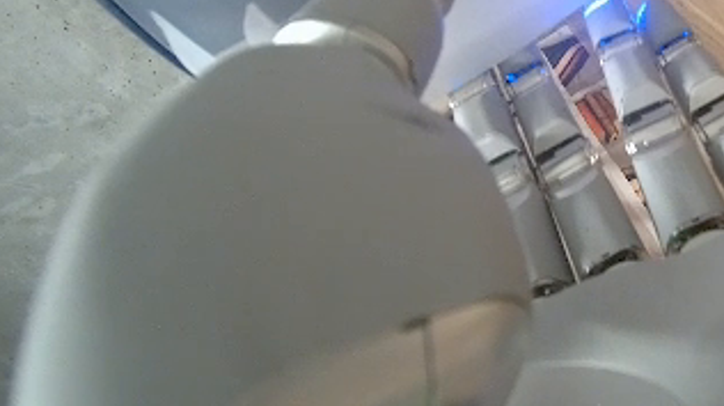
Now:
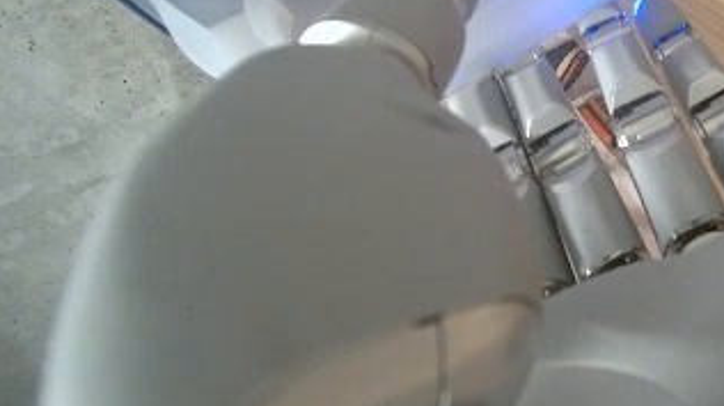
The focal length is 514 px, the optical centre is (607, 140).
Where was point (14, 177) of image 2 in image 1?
[48, 148]
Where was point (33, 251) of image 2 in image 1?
[63, 217]
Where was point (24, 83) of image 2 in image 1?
[58, 61]
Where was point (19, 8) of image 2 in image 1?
out of view
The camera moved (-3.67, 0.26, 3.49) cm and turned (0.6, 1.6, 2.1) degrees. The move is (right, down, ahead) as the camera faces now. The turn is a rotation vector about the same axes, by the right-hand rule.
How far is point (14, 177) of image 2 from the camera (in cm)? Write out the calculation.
Match in image 1: (48, 148)
Lens distortion: small
Corrected for the turn = (48, 148) rotated by (-0.6, -1.6, -2.1) degrees = (16, 175)
Parallax in x = 16 - 14 = 2 px, too small to triangulate
Depth by eye ≈ 87.0 cm
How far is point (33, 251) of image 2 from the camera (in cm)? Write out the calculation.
Match in image 1: (63, 217)
Lens distortion: small, but non-square pixels can throw off triangulation
Depth by eye ≈ 93.7 cm
